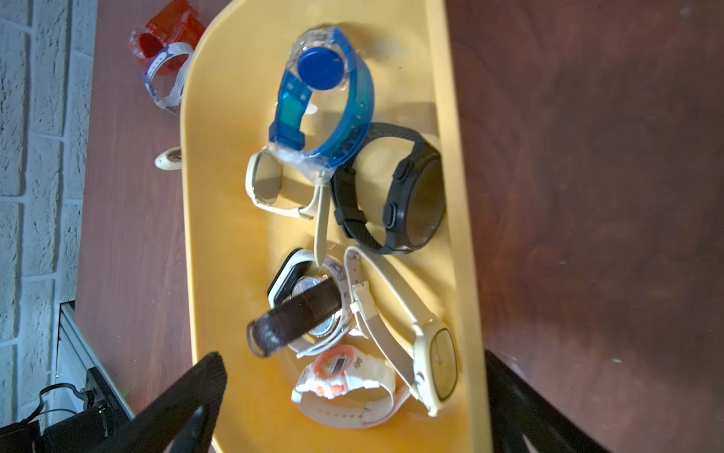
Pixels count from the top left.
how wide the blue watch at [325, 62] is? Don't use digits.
Sixty-one millimetres.

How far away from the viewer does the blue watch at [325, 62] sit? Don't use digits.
One hundred forty-three millimetres.

